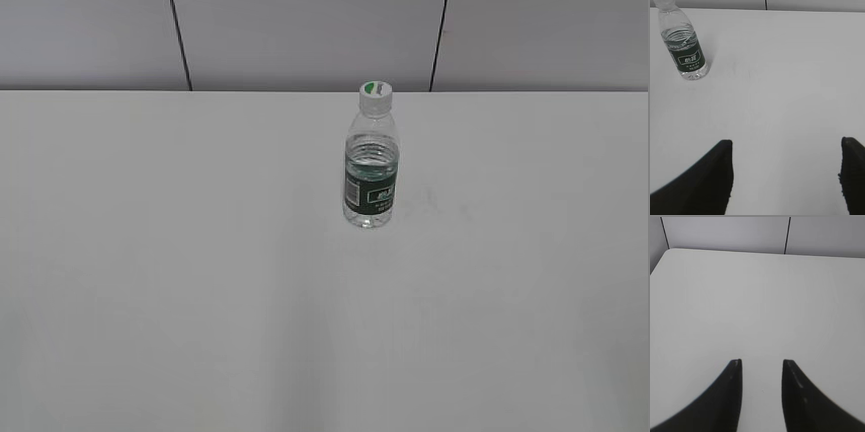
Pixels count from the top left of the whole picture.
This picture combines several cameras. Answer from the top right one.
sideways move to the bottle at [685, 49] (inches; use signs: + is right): -7
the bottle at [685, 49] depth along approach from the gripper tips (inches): 14
